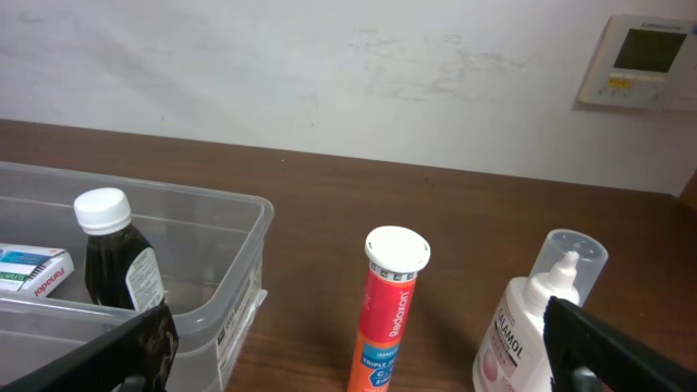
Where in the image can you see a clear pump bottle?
[537,315]

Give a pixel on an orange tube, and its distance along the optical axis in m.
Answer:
[389,316], 0.194 m

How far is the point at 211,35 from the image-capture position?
550 millimetres

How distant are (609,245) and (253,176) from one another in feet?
1.651

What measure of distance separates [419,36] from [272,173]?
304mm

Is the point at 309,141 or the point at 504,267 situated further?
the point at 309,141

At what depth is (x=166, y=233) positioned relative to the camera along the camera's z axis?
308mm

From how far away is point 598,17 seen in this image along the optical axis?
494 mm

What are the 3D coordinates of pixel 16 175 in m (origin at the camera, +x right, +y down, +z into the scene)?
(-0.275, -0.016, 0.293)

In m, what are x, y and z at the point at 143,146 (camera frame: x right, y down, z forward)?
(-0.339, -0.081, 0.590)

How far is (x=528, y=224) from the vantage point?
49.0 centimetres

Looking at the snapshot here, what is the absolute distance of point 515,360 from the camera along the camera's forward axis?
8.48 inches

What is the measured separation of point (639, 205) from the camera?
0.579 metres

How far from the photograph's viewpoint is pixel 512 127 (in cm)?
58.3

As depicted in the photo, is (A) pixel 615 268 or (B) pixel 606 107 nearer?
(A) pixel 615 268

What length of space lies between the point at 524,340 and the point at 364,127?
451 mm

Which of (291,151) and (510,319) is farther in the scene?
(291,151)

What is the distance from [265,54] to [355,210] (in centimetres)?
29.3

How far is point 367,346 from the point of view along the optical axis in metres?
0.213
